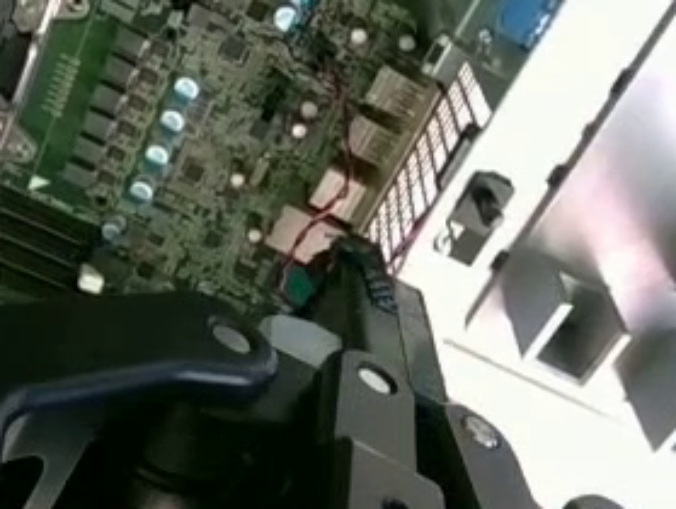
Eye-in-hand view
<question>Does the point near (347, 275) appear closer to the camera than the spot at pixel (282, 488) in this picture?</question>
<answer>no</answer>
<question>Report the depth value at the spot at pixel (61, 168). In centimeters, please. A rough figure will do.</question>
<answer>about 35 centimeters</answer>
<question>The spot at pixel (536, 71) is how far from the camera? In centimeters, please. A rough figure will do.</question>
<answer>about 18 centimeters</answer>
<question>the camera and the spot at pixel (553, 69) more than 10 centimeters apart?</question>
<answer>yes</answer>
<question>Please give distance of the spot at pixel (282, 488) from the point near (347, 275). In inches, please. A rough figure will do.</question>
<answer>about 2 inches</answer>
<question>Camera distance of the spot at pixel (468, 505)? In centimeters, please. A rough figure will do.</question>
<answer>about 11 centimeters</answer>
